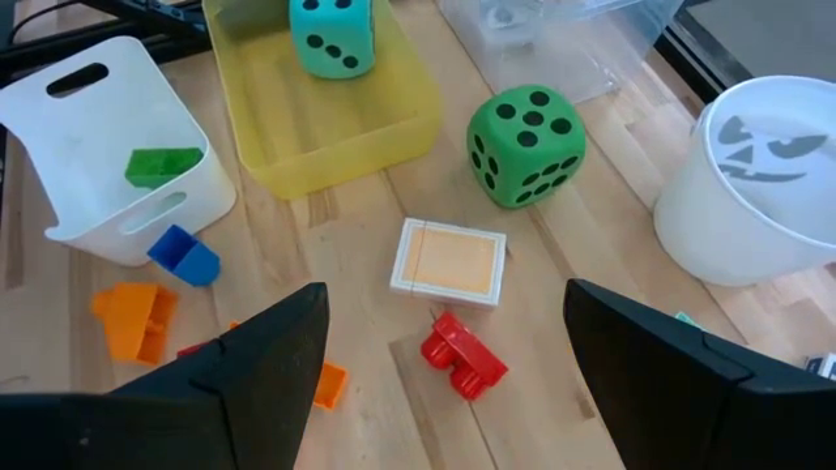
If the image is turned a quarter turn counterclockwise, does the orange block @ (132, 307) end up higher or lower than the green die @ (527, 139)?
Lower
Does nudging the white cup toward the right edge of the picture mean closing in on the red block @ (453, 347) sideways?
No
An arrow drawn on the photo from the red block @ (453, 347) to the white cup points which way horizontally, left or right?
Right
